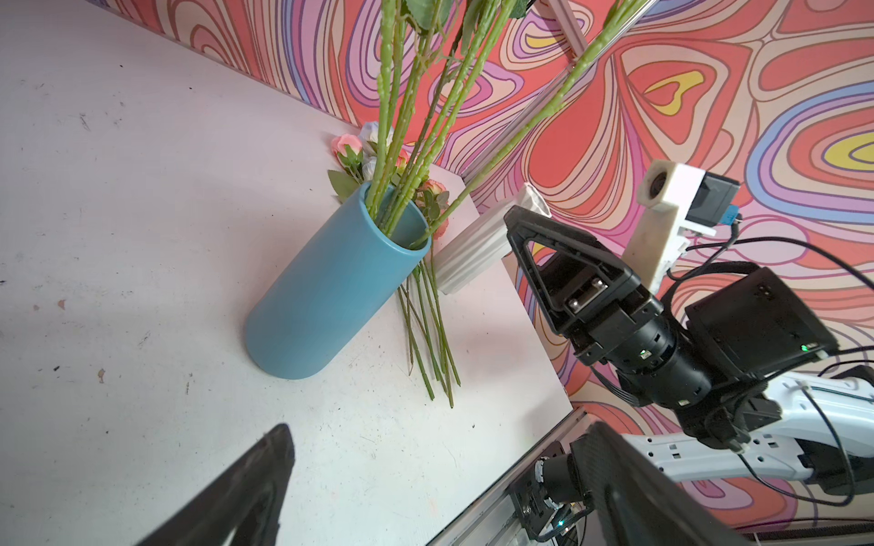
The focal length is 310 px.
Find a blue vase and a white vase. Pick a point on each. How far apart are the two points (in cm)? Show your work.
Blue vase: at (350, 268), depth ~ 22.8 cm
White vase: at (478, 247), depth ~ 53.3 cm
Offset in the image plane ~ 13.9 cm
Depth offset = 53.3 - 22.8 = 30.5 cm
Distance = sqrt(offset in the image plane**2 + depth offset**2) = sqrt(13.9**2 + 30.5**2) = 33.5 cm
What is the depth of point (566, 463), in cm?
47.5
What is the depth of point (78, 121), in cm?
31.6
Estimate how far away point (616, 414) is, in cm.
71.8
